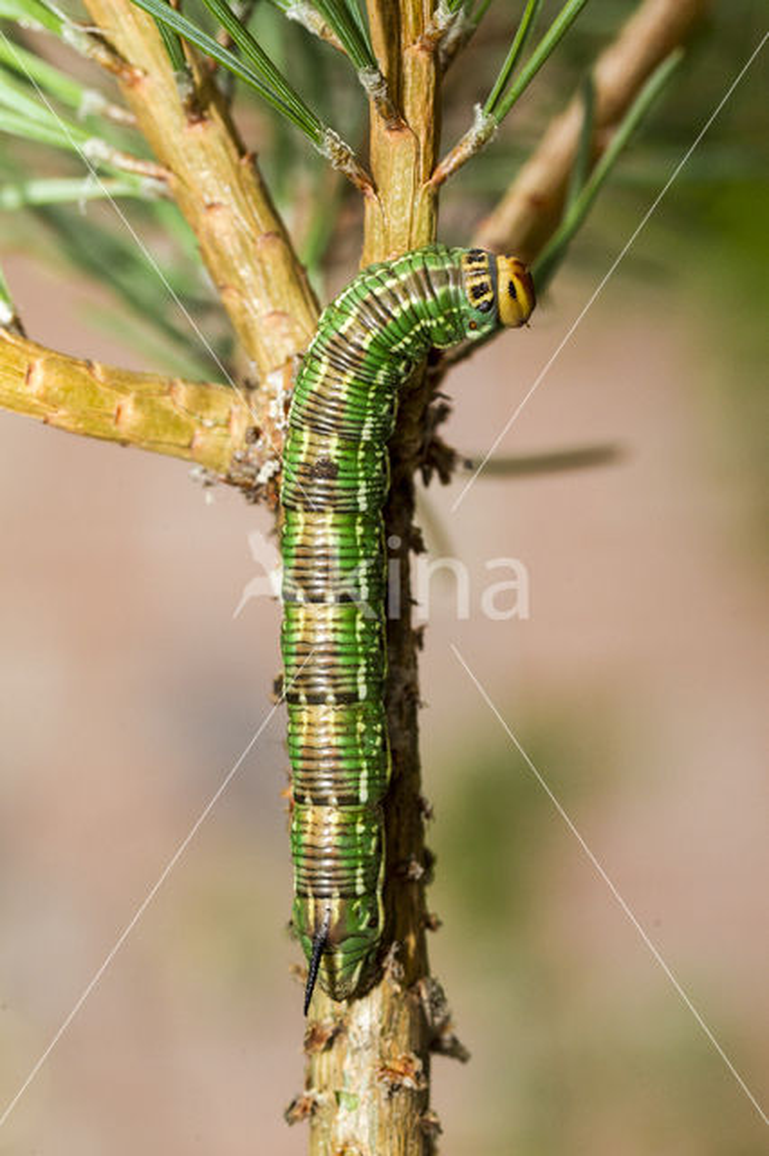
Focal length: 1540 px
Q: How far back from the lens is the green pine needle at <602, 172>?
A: 5.0 in
